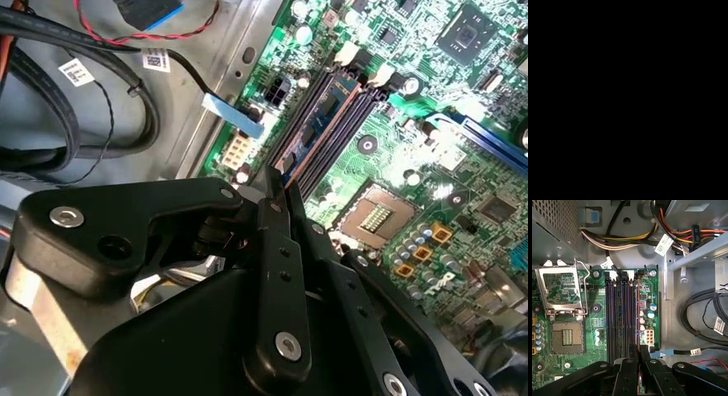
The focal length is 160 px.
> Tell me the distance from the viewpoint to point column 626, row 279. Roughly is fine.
Around 0.19 m
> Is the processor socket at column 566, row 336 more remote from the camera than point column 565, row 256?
Yes
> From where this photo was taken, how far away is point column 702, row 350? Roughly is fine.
Around 0.22 m
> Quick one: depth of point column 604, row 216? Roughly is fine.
Around 0.21 m
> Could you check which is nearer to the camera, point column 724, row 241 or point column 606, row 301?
Point column 724, row 241
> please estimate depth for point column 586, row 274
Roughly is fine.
Around 0.20 m
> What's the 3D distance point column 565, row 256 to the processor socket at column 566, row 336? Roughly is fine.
Around 0.10 m
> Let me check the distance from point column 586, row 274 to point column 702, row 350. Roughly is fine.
Around 0.19 m
